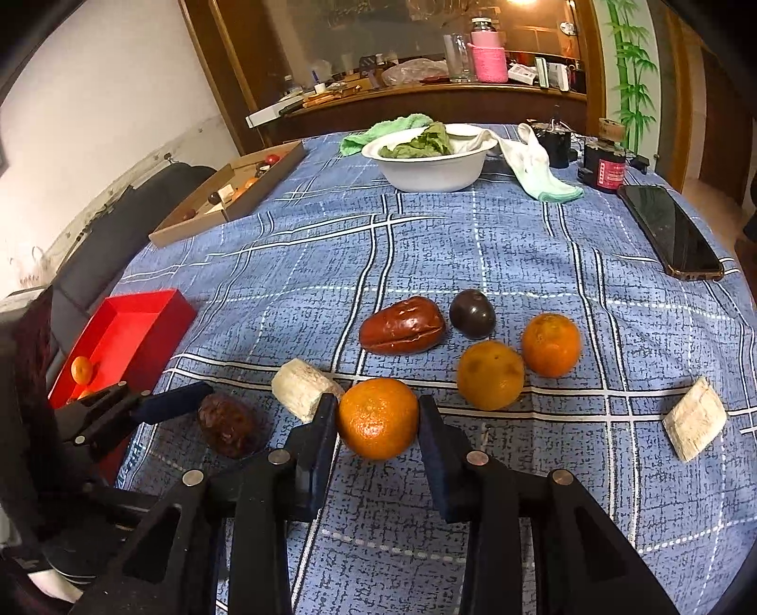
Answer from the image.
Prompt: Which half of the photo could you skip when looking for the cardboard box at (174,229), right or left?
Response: right

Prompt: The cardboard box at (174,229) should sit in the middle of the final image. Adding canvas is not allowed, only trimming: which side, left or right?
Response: right

